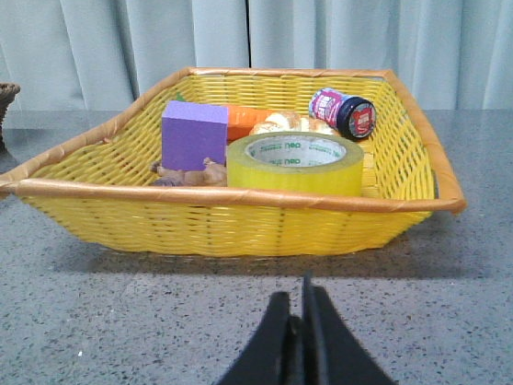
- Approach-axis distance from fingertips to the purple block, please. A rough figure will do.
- 13 inches.
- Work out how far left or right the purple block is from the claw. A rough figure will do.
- Left: 4 inches.
